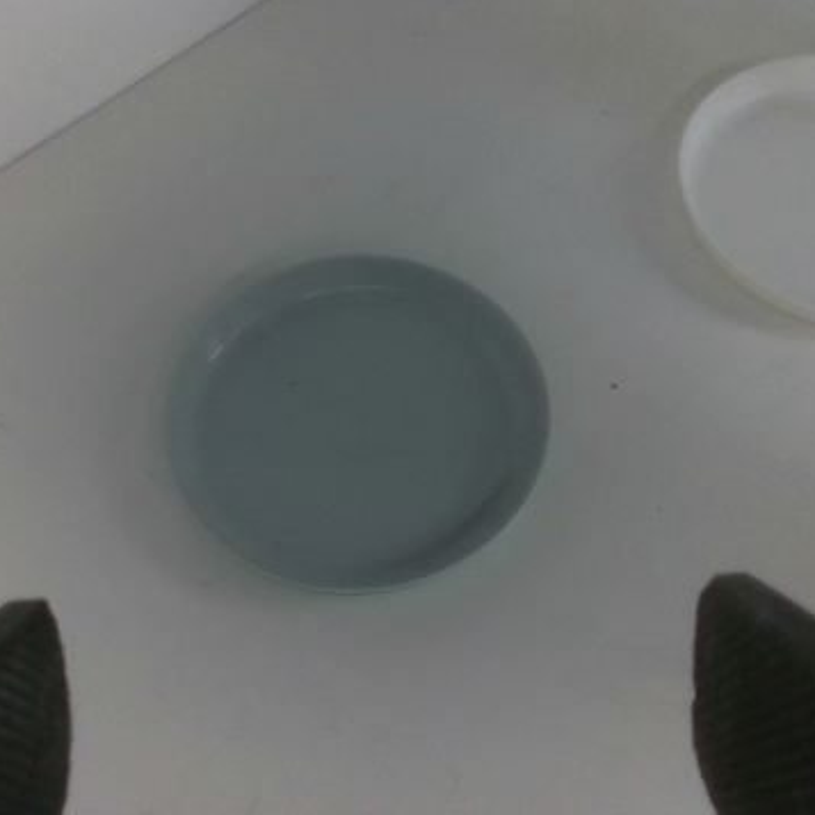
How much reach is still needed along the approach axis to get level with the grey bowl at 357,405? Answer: 15.6 in
